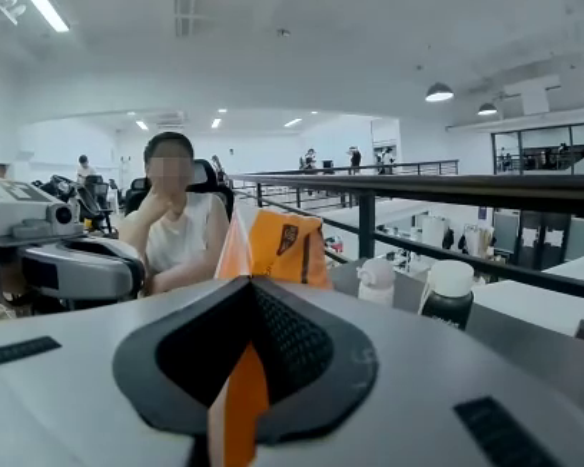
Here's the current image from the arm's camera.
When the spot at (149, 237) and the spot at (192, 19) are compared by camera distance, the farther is the spot at (192, 19).
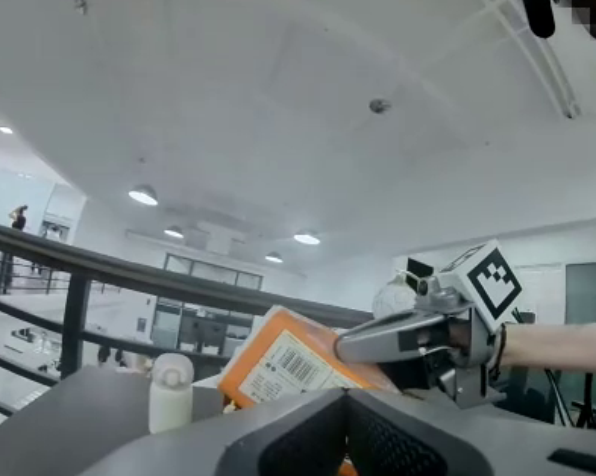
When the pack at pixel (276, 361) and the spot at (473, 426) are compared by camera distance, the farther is the pack at pixel (276, 361).
